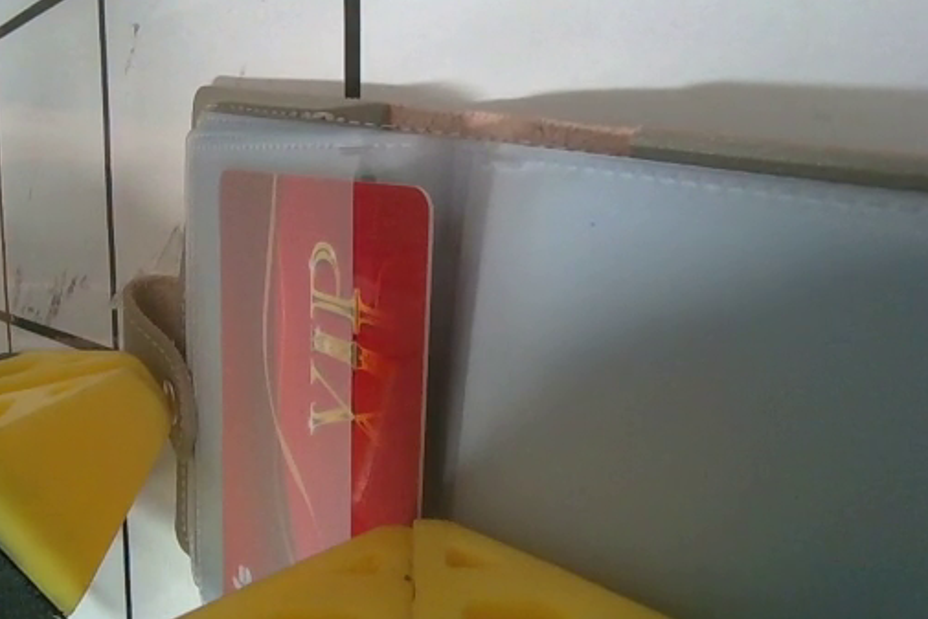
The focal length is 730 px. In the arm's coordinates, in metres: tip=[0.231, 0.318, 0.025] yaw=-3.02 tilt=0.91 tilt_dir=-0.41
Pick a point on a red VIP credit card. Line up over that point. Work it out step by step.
Red VIP credit card: pixel (322, 256)
Where the gripper would land: (486, 535)
Offset right in the picture: about -0.017 m
Offset up in the picture: about 0.040 m
Picture right, in the arm's axes = (cos(yaw), sin(yaw)) = (cos(-3.02), sin(-3.02)) = (-0.993, -0.121)
Picture up, in the arm's axes = (-sin(yaw), cos(yaw)) = (0.121, -0.993)
Move = offset right * picture right + offset up * picture up = -0.017 * (-0.993, -0.121) + 0.040 * (0.121, -0.993) = (0.022, -0.038) m
New position = tip + move = (0.231, 0.318) + (0.022, -0.038) = (0.253, 0.280) m
Distance to move = sqrt(0.022^2 + (-0.038)^2) = 0.044 m
Lined up before moving (within 0.02 m)? 0.044 >= 0.02, so no
